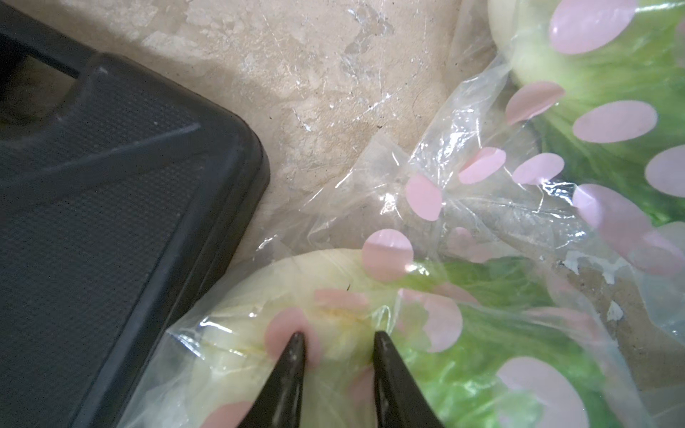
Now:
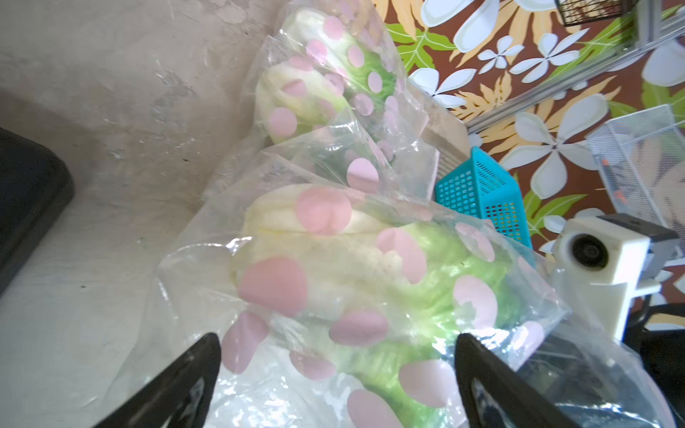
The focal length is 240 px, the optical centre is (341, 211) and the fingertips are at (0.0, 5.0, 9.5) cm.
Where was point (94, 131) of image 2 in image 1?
[287, 99]
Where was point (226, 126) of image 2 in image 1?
[431, 71]
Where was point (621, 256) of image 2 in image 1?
out of view
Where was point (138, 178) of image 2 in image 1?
[328, 156]
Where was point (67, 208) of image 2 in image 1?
[264, 195]
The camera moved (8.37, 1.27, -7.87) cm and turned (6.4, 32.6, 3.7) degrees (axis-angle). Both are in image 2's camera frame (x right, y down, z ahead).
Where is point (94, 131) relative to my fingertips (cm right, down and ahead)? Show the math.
In image 1: (287, 99)
Lens distortion: small
Without the rotation = (287, 99) rotated by (-6.4, -32.6, -3.7) degrees = (98, 105)
Parallax in y = 105 − 131 = -26 px
Pixels from centre = 105 − 211 = -106 px
Depth = (focal length × move down − pixels from centre × move ahead) / parallax = (240 × 1.27 − (-106) × (-7.87)) / (-26) = (304.8 − 834.22) / (-26) = -529.42 / (-26) = 20.4 cm
Right of the camera ≈ -21.0 cm
Down from the camera ≈ -6.3 cm
From the fingertips = (right, down, depth) − fingertips = (-21.0, -6.3, 20.4) − (0.0, 5.0, 9.5) = (-21.0, -11.3, 10.9) cm
Is that point where the fingertips would close? no
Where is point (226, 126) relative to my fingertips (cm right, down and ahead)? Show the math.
In image 1: (431, 71)
Lens distortion: small
Without the rotation = (431, 71) rotated by (-6.4, -32.6, -3.7) degrees = (281, 108)
Parallax in x = 281 − 226 = 55 px
Pixels from centre = 281 − 341 = -60 px
Depth = (focal length × move right − pixels from centre × move ahead) / parallax = (240 × 8.37 − (-60) × (-7.87)) / 55 = (2008.8 − 472.2) / 55 = 1536.6 / 55 = 27.9 cm
Right of the camera ≈ -13.4 cm
Down from the camera ≈ -9.3 cm
From the fingertips = (right, down, depth) − fingertips = (-13.4, -9.3, 27.9) − (0.0, 5.0, 9.5) = (-13.4, -14.3, 18.4) cm
Is that point where the fingertips would close? no
